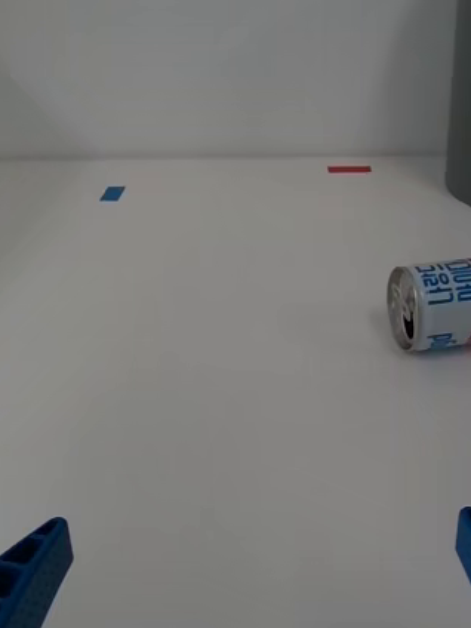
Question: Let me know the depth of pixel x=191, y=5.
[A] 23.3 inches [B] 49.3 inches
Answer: [A]

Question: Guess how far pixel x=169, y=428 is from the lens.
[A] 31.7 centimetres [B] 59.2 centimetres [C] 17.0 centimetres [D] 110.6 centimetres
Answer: [A]

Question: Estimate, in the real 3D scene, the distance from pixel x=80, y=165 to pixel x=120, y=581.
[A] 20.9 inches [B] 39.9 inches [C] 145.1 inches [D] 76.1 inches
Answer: [A]

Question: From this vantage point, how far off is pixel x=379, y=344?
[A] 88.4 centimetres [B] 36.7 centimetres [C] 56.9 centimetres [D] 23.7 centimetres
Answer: [B]

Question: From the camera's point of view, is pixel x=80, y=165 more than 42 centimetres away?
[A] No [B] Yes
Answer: [B]

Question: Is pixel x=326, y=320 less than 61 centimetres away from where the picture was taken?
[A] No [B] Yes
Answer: [B]

